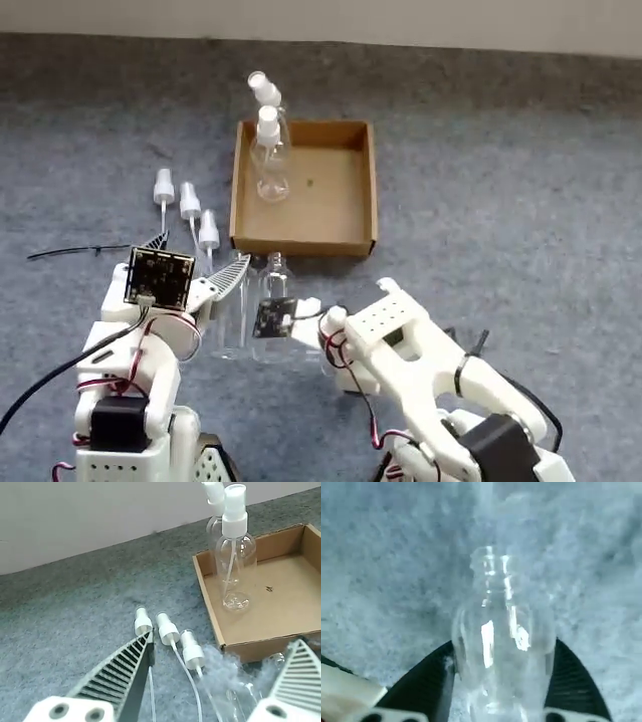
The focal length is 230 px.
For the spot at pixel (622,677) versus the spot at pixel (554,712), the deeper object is the spot at pixel (622,677).
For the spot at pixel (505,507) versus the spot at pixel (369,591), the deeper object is the spot at pixel (369,591).
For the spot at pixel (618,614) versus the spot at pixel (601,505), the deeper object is the spot at pixel (618,614).
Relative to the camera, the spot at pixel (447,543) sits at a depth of 9.5 cm.
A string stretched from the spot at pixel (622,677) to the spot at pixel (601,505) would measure 8.8 cm.
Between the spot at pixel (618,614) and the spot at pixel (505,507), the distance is 6.8 cm.
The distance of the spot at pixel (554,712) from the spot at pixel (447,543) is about 7.6 cm.
